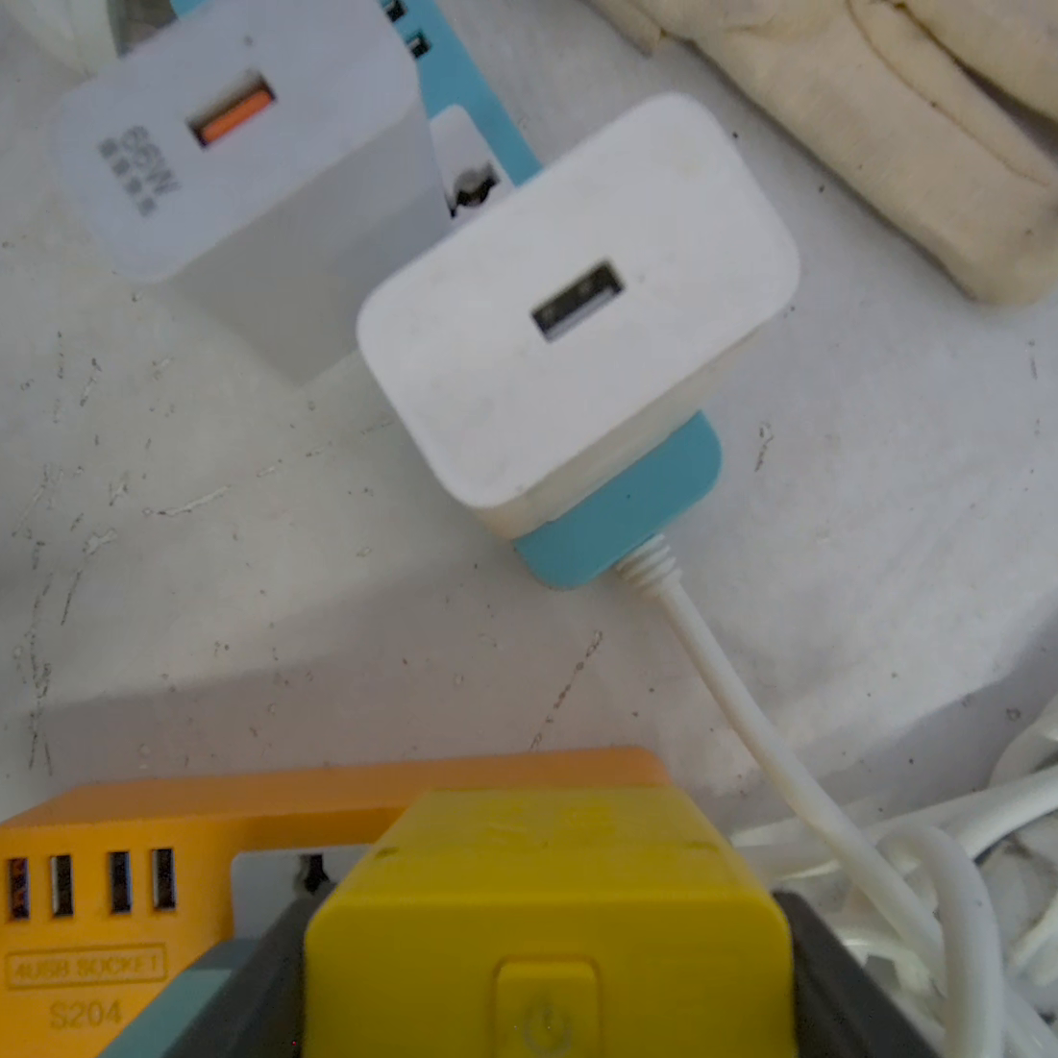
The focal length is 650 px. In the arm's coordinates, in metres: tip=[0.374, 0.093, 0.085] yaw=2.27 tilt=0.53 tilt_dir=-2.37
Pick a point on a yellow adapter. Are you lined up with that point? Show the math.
Yellow adapter: at (550, 947)
Spot straight below the gripper: (547, 933)
Error right in the image ≈ 0.001 m
Error up in the image ≈ 0.007 m, after correcting for the viewing angle (in raw pixels, the point is below the landing spot)
Image right, in the arm's axes = (cos(yaw), sin(yaw)) = (cos(2.27), sin(2.27)) = (-0.644, 0.765)
Image up, in the arm's axes = (-sin(yaw), cos(yaw)) = (-0.765, -0.644)
Move = error right × image right + error up × image up = 0.001 × (-0.644, 0.765) + 0.007 × (-0.765, -0.644) = (-0.006, -0.004) m
Goal = tip + move = (0.374, 0.093) + (-0.006, -0.004) = (0.368, 0.089) m
Distance to move = √((-0.006)² + (-0.004)²) = 0.007 m
Lined up (within 0.02 m)? 0.007 < 0.02, so yes
